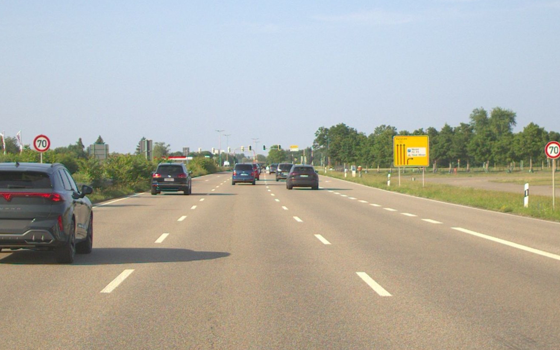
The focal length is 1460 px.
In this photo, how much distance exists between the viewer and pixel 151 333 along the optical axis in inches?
532

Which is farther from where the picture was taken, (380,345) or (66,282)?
(66,282)

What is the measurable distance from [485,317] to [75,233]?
27.6ft

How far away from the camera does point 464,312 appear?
15.9 meters

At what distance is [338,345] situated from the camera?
41.4ft

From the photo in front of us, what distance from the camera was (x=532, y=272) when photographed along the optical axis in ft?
71.6

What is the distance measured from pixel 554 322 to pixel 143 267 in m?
8.64

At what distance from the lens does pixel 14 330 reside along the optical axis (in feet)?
44.9

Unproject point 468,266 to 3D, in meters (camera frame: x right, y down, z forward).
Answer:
(2.97, 1.43, 23.01)

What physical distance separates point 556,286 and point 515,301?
2.33 m

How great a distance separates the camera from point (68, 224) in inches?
836

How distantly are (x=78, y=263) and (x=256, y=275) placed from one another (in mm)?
3500

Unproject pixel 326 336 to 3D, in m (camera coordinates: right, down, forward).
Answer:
(0.43, 1.46, 13.33)

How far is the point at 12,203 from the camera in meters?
21.4

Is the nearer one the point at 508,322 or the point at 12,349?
the point at 12,349

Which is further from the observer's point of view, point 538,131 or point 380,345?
point 538,131

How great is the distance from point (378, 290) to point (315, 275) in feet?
8.15

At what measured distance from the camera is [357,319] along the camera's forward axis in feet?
48.2

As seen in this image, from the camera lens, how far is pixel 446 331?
13.9 metres

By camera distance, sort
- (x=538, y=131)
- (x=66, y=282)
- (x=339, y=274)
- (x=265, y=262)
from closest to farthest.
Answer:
(x=66, y=282) → (x=339, y=274) → (x=265, y=262) → (x=538, y=131)

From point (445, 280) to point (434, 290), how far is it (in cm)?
153

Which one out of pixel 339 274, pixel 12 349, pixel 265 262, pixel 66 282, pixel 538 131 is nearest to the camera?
pixel 12 349

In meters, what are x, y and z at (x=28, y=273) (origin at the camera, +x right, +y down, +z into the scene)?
(-3.55, 1.38, 20.64)
